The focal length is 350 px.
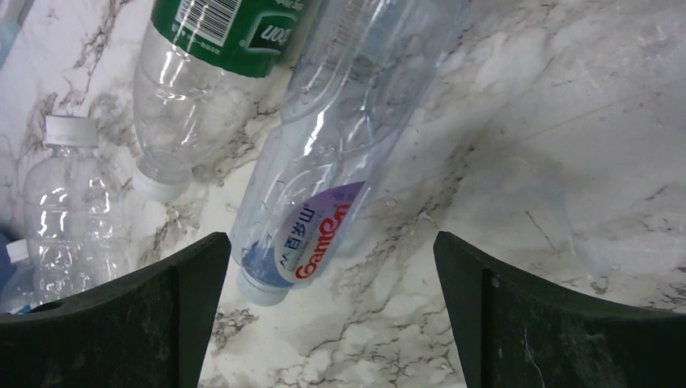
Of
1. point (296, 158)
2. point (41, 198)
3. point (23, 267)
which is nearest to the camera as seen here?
point (296, 158)

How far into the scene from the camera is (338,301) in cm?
22.1

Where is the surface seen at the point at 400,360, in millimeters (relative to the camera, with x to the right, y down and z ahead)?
(33, 99, 210)

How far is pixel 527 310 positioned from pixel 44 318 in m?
0.095

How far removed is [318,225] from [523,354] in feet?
0.324

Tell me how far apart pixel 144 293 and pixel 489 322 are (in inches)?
3.58

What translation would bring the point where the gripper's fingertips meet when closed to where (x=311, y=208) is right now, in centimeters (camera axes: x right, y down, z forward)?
(-0.8, -1.3, 0.5)

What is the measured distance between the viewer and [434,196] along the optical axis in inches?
7.08

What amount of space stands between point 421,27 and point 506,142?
0.221 ft

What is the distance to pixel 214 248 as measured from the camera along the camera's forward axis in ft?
0.434

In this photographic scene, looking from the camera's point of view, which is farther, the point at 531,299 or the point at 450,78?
the point at 450,78

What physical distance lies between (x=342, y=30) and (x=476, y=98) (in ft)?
0.230

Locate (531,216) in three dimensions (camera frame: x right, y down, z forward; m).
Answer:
(0.086, 0.009, 0.161)

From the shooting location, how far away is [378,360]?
21.7cm

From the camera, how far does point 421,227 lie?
0.187m

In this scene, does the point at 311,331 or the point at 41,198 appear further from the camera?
the point at 41,198

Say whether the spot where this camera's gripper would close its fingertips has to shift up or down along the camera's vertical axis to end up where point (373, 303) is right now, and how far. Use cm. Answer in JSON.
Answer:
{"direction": "down", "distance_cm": 4.6}

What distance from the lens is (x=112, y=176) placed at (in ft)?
0.993

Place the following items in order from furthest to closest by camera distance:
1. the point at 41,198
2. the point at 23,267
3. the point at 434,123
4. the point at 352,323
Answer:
the point at 23,267 > the point at 41,198 > the point at 352,323 > the point at 434,123

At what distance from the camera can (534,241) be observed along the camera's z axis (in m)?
0.163

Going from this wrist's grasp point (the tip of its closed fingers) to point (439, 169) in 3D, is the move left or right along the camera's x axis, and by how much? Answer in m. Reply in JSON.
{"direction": "right", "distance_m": 0.054}

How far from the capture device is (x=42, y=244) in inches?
10.58

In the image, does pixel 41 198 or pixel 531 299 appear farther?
pixel 41 198

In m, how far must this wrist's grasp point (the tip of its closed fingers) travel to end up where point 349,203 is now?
0.020

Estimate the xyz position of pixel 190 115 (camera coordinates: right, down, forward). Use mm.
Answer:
(-85, -44, 191)

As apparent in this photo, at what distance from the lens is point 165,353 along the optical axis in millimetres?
96

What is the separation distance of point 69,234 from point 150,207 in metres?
0.062
